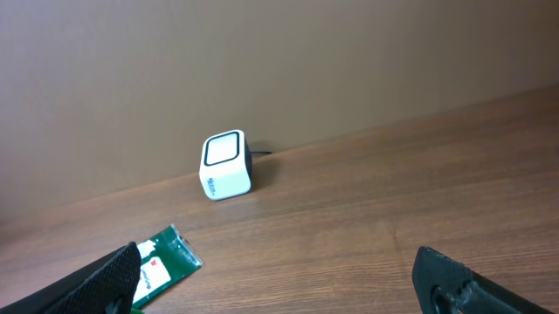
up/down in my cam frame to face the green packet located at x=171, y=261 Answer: Down.
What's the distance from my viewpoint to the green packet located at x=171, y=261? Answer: Around 40.0 centimetres.
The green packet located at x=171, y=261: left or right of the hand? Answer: Left.
